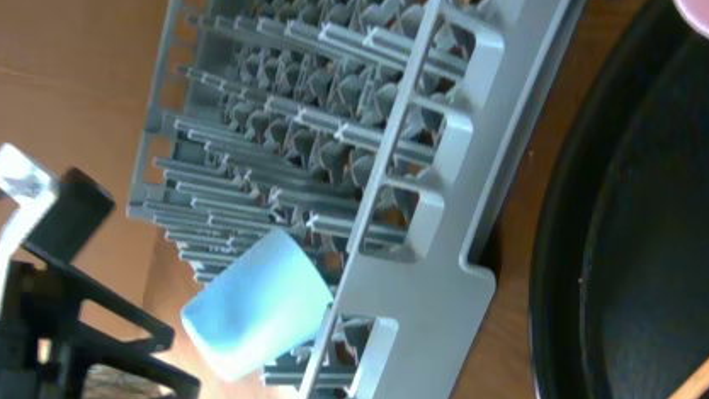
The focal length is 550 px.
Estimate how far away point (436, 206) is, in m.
0.285
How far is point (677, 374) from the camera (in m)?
0.233
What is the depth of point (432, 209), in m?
0.286
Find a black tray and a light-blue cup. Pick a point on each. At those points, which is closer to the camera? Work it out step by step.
Black tray: at (697, 202), depth: about 23.3 cm
Light-blue cup: at (255, 314), depth: about 33.8 cm
Depths: 23.3 < 33.8
Closer: black tray
